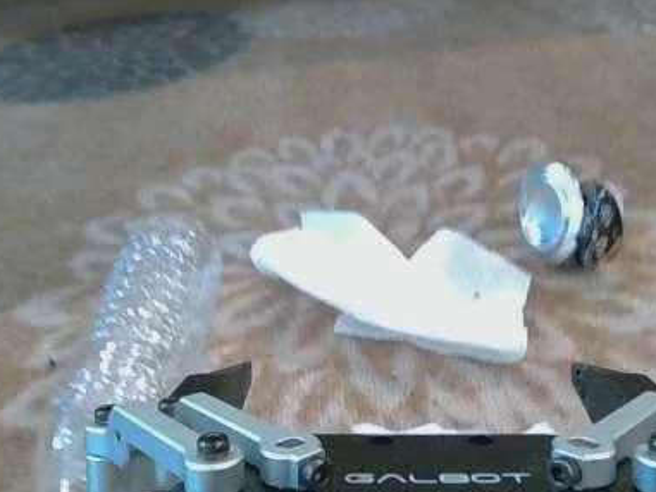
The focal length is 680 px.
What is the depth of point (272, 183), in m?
0.574
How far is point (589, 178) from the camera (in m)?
0.542
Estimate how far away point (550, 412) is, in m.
0.346
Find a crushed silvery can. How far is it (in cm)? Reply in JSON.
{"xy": [570, 215], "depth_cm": 41.6}
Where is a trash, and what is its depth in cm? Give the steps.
Pixel: (455, 298)
Opposite edges: (252, 257), (523, 305)
Size in pixels = sqrt((523 - 252)^2 + (305 - 257)^2) = 275 px
Actual size: about 16.9 cm
Distance from the camera = focal length * actual size / size in pixels = 680 * 16.9 / 275 = 41.8 cm
